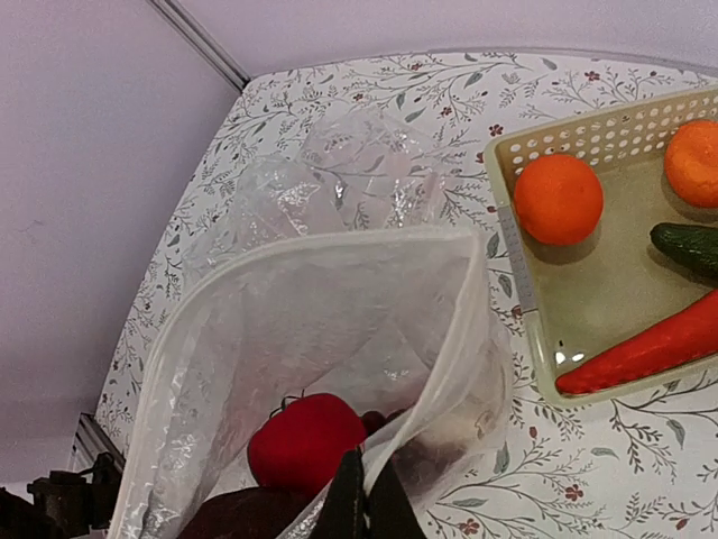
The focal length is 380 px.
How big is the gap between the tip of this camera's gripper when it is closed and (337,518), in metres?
0.032

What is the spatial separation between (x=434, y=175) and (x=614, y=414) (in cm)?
29.0

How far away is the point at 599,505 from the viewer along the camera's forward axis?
0.215 meters

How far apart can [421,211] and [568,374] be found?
215 mm

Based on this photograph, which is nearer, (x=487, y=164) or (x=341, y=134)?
(x=487, y=164)

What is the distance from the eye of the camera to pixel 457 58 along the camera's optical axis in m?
0.452

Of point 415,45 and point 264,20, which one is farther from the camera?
point 264,20

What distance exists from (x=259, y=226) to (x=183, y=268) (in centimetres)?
15.5

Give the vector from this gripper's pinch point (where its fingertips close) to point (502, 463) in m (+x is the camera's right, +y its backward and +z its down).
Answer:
(0.112, -0.171, 0.104)

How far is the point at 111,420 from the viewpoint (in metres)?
0.496

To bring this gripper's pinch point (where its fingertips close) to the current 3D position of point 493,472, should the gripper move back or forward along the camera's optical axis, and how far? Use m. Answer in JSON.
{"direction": "forward", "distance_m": 0.171}

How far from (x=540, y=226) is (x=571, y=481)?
20.2 centimetres

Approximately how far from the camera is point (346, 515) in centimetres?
6.2

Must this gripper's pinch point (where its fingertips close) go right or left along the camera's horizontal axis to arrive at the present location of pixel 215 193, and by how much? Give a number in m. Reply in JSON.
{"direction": "left", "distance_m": 0.230}

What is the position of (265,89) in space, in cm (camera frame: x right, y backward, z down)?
(-17.4, -63.3, -32.5)

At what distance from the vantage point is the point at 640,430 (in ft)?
0.733

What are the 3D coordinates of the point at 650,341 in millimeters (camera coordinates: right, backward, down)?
(210, -219, 54)

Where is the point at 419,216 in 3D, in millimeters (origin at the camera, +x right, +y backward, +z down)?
(60, -387, -52)

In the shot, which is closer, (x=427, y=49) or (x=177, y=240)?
(x=427, y=49)

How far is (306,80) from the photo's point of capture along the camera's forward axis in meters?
0.583

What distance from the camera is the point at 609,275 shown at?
0.277 m

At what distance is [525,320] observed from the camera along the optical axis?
8.85 inches

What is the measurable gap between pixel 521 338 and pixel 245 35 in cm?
65.9

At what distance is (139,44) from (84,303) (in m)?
0.467

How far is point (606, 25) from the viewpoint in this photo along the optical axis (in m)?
0.332

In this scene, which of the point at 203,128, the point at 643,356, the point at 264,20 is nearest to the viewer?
the point at 643,356

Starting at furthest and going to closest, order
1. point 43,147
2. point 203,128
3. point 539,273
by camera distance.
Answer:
point 203,128, point 43,147, point 539,273
